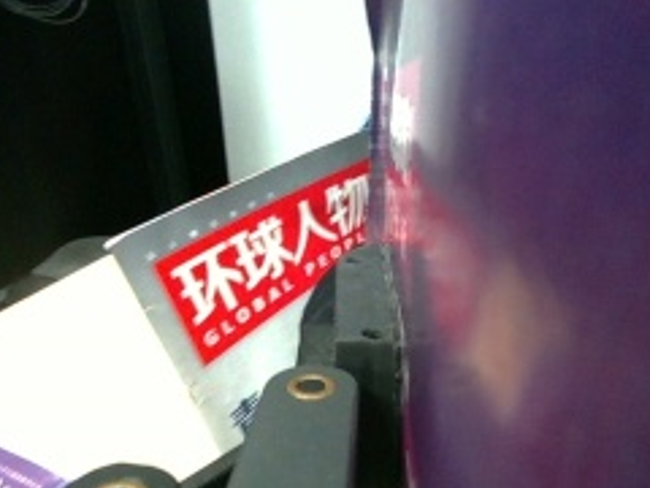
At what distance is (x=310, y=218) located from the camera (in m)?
0.297

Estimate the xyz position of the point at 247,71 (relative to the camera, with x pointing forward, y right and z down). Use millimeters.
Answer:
(1821, -231, -524)

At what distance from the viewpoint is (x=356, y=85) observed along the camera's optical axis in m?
1.650

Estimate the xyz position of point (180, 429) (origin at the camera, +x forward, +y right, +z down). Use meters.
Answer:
(0.496, -0.120, 0.155)

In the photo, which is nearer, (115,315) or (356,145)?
(356,145)

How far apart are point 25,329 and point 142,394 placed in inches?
7.70

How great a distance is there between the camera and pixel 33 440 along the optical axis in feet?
1.639

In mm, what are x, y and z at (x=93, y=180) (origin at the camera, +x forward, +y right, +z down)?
(1787, -682, -188)

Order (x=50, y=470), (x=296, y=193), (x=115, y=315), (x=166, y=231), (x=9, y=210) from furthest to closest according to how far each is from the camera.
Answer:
(x=9, y=210) > (x=115, y=315) > (x=50, y=470) > (x=296, y=193) > (x=166, y=231)

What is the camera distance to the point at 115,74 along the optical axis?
5.626 ft

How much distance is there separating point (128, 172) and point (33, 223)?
32.0 cm

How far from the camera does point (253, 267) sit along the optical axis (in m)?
0.275

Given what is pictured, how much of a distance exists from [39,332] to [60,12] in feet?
3.955

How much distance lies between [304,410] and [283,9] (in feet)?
5.699

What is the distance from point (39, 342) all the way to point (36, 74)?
117.2 centimetres

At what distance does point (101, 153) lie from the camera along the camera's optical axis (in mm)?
1760

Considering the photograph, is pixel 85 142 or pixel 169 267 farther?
pixel 85 142

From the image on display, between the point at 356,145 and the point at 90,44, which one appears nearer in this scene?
the point at 356,145

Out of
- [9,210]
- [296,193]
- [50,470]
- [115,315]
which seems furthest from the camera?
[9,210]

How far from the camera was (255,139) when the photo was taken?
1914mm

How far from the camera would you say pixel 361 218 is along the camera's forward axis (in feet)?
1.050

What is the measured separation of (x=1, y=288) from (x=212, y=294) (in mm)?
1677

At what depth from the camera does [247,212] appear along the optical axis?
10.76 inches
